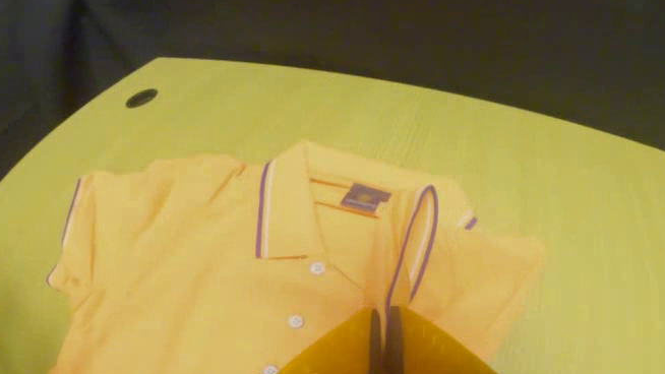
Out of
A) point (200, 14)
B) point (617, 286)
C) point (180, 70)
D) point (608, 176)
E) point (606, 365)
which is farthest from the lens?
point (180, 70)

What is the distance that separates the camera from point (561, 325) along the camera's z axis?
0.528 feet

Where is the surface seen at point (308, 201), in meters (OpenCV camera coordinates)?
(-0.019, 0.013, 0.258)

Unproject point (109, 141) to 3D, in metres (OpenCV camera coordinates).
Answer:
(-0.301, -0.063, 0.354)

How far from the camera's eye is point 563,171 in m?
0.28

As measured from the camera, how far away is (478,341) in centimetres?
16.1

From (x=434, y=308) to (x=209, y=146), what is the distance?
0.28m

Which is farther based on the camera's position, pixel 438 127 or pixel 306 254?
pixel 438 127

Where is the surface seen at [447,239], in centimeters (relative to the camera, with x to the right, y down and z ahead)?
(8.2, 4.3, 21.9)

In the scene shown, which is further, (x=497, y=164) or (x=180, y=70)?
(x=180, y=70)

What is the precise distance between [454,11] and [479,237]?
27.8cm

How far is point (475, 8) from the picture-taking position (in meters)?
0.28

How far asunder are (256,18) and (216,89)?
0.429 feet

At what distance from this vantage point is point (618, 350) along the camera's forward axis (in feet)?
0.43

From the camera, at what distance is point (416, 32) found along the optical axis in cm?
33.7

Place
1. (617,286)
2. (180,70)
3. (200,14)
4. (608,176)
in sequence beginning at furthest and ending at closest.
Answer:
(180,70) → (200,14) → (608,176) → (617,286)

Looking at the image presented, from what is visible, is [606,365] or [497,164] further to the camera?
[497,164]

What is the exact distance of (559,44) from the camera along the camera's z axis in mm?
261

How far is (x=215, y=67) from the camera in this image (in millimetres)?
483

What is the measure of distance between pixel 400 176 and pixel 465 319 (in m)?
0.15

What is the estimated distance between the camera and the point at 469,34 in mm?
309

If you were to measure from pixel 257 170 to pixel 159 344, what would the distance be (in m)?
0.18

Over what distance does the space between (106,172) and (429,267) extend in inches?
13.25
